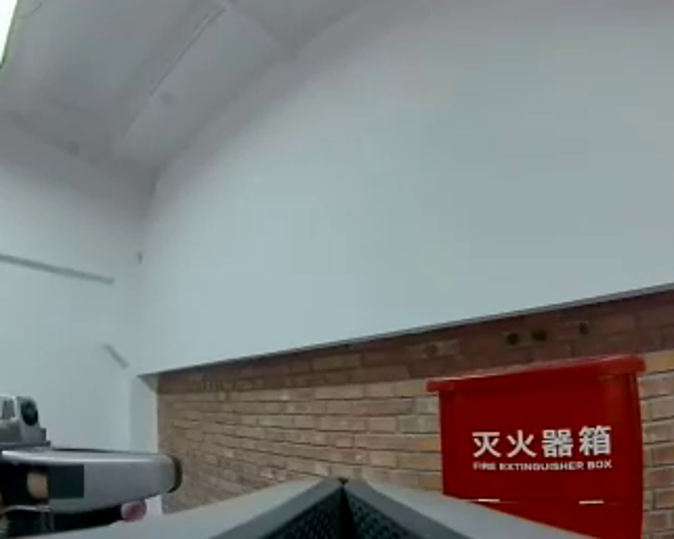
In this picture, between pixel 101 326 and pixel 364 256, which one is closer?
pixel 364 256

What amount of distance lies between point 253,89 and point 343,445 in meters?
2.137

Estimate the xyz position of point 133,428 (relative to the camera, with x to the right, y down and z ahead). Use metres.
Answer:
(-1.537, 1.138, 1.956)

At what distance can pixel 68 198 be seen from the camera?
2127mm

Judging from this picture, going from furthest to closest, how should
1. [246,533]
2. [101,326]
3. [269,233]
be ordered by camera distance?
[101,326], [269,233], [246,533]

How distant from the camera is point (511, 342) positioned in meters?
0.820

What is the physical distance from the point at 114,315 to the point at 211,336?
1271 millimetres

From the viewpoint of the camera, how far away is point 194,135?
2.317 meters

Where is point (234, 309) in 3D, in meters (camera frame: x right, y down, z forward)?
(-0.491, 0.183, 1.467)

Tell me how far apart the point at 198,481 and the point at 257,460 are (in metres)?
0.668

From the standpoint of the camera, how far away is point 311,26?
160.7cm

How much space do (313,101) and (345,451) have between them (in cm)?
157.4

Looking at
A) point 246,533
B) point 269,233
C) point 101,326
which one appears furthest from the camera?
point 101,326

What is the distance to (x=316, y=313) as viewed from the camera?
1.138 meters

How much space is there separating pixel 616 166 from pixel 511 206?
0.985ft

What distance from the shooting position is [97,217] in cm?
228.4

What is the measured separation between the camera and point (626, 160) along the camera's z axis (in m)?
0.626

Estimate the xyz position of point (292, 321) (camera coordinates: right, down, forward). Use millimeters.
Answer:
(-171, 201, 1204)

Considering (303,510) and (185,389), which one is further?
(185,389)

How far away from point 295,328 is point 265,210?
2.016 ft

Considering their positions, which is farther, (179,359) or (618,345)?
(179,359)

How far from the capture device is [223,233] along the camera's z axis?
1688mm

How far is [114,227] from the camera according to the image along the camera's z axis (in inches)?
93.20
